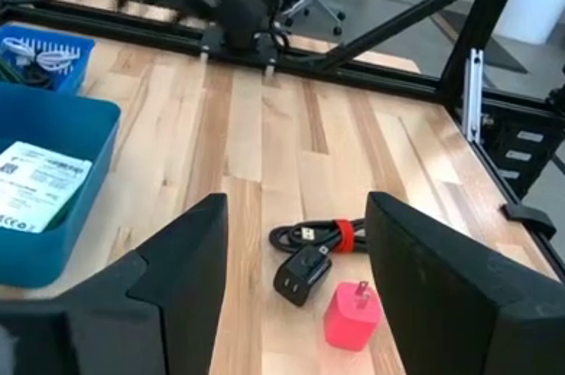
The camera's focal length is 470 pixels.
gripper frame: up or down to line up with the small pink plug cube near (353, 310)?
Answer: It's down.
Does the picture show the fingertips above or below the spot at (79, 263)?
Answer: The fingertips appear above the spot at (79, 263) in the picture.
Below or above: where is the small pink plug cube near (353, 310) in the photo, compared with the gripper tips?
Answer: In the photo, the small pink plug cube near (353, 310) is below the gripper tips.
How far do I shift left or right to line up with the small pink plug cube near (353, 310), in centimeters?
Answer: My estimate is 6.1 cm to the right.
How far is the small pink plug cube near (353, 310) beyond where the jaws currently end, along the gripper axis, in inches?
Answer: 7.5 in along the approach axis.
